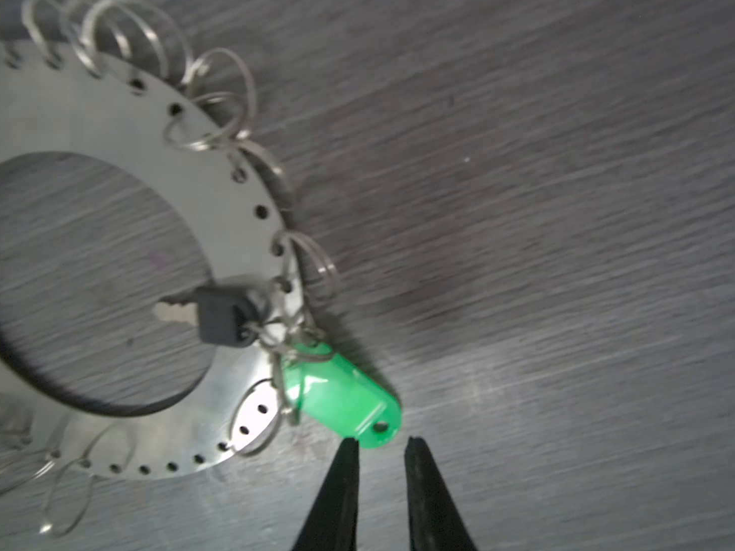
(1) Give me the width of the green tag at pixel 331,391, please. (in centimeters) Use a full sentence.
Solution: The breadth of the green tag at pixel 331,391 is about 2.2 cm.
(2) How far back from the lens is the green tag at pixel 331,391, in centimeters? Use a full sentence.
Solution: The estimated depth of the green tag at pixel 331,391 from the camera is 11.3 cm.
